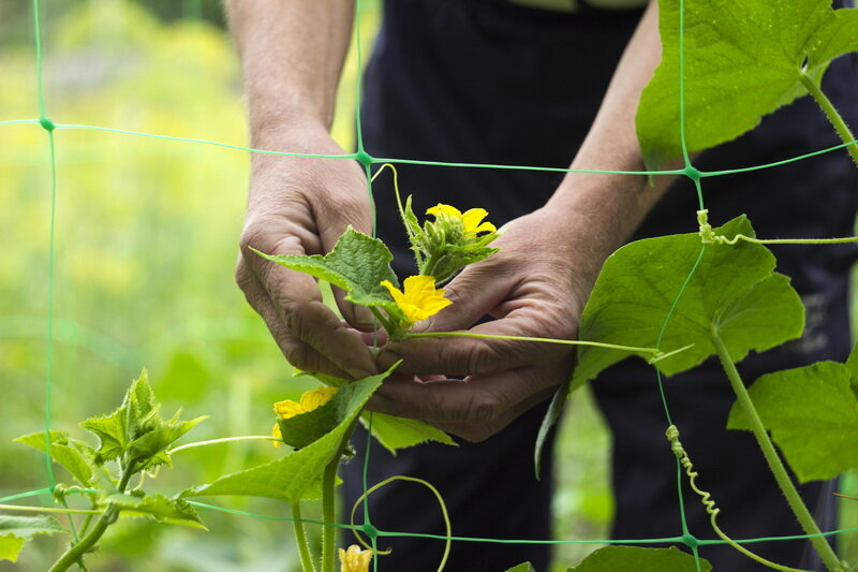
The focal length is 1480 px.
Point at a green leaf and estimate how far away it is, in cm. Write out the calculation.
Position in the image: (701, 306)
Endpoints: (581, 319), (789, 287)
Span in pixels = √((789 - 581)² + (319 - 287)²) = 210 px
Physical span ≈ 14.5 cm
Distance = focal length × physical span / span in pixels = 1480 × 14.5 / 210 = 102.2 cm
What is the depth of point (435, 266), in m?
0.969
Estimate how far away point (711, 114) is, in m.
1.065
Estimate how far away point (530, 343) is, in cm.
99.6
